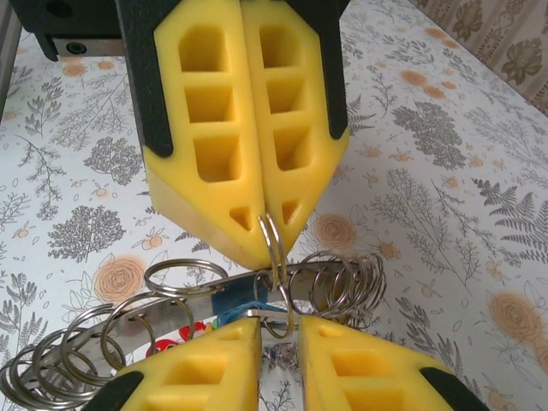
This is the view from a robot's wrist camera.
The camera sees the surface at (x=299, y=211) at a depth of 3.3 inches.
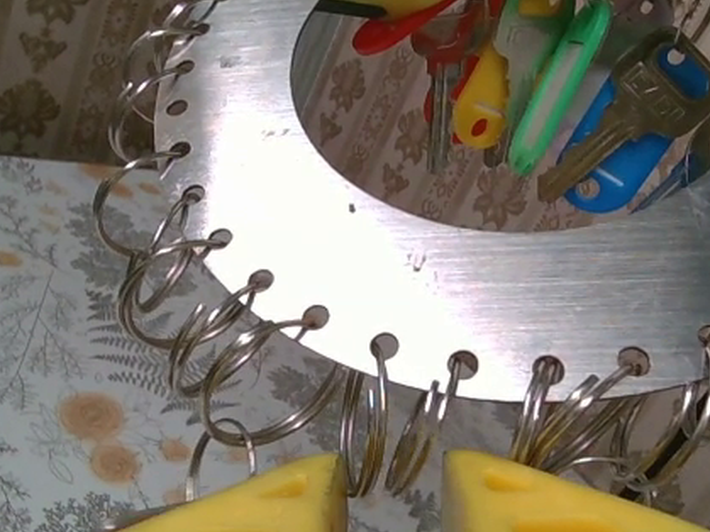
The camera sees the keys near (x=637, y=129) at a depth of 6.0 inches.
